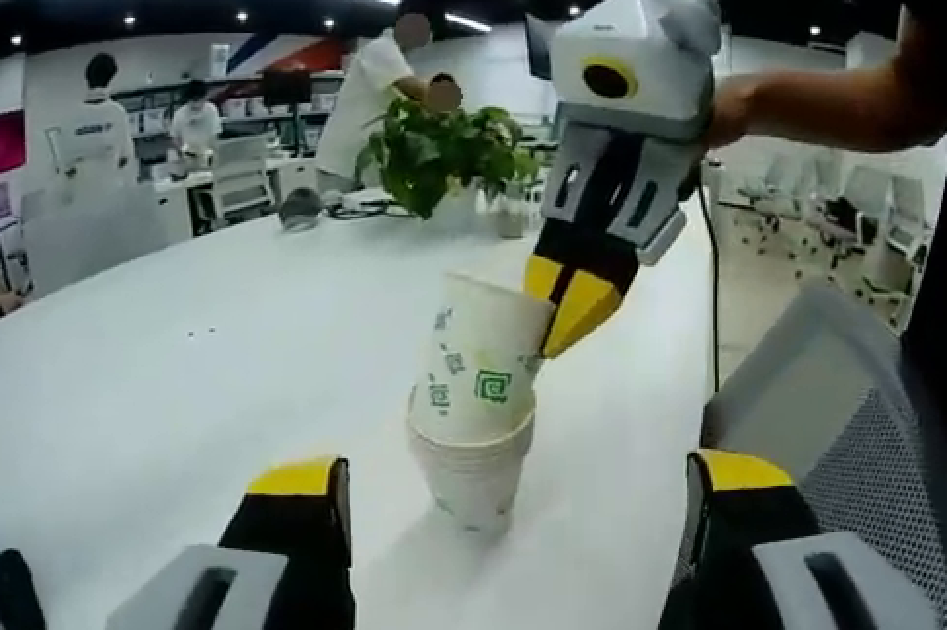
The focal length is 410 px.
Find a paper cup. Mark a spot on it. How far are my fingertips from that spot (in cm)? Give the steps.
Where the fingertips would meet: pixel (507, 425), depth: about 12.4 cm
Paper cup: pixel (473, 393), depth: about 19.7 cm
Ahead = object depth - fingertip depth = 19.7 - 12.4 = 7.3 cm
Right of the fingertips: about -1.8 cm
Down from the fingertips: about 1.2 cm
Straight-line distance = sqrt(ahead^2 + right^2 + down^2) = sqrt(7.3^2 + (-1.8)^2 + 1.2^2) = 7.6 cm
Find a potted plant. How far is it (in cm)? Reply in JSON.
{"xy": [434, 158], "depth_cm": 78.4}
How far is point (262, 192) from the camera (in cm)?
268.5
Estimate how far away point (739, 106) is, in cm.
21.5
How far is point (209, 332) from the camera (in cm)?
46.3
